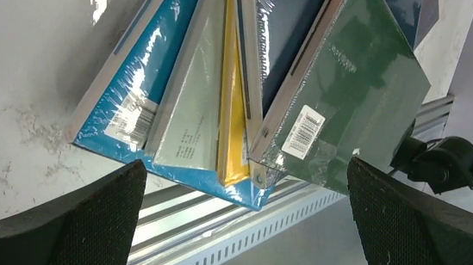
If objects were handed over in order from the top of the image to the bottom, which of the yellow book at <233, 169> or the teal book at <348, 100> would be handed over first?
(1) the yellow book
(2) the teal book
-> (2) the teal book
Suppose a gust pushed the yellow book at <233, 169> leftward in the camera's view. Would that bring it nearer to the bright blue book at <115, 114> side to side?
(1) yes
(2) no
-> (1) yes
If this photo were printed on thin paper and viewed through the back against a light, would the yellow book at <233, 169> appear to the right or left of the bright blue book at <115, 114>?
(1) left
(2) right
-> (1) left
